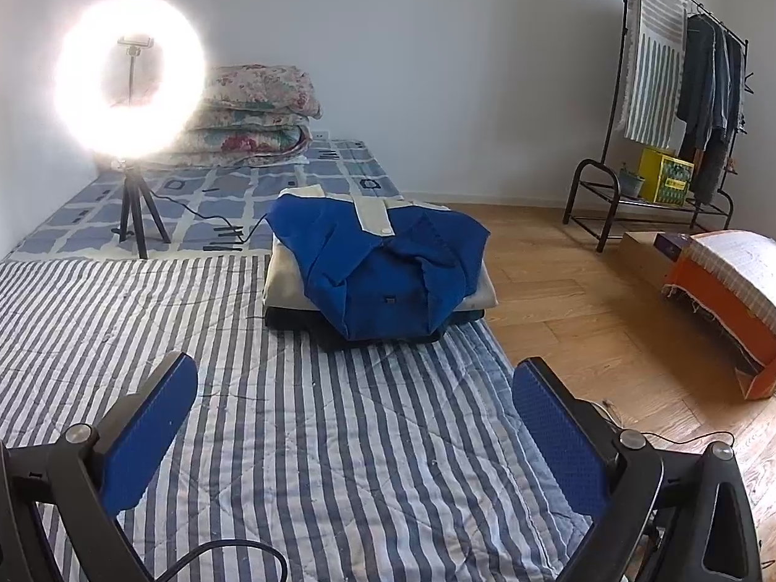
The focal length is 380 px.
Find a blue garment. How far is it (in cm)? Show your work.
Location: (395, 287)
Opposite edges: (298, 265), (477, 281)
Size in the image = sqrt((477 - 298)^2 + (281 - 265)^2) = 180 px
Physical size ≈ 23.1 cm
Depth = focal length * physical size / size in the image = 380 * 23.1 / 180 = 48.8 cm
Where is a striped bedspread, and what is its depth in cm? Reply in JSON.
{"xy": [398, 479], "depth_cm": 31.5}
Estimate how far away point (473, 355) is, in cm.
47.6
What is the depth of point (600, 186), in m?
1.631
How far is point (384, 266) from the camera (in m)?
0.493
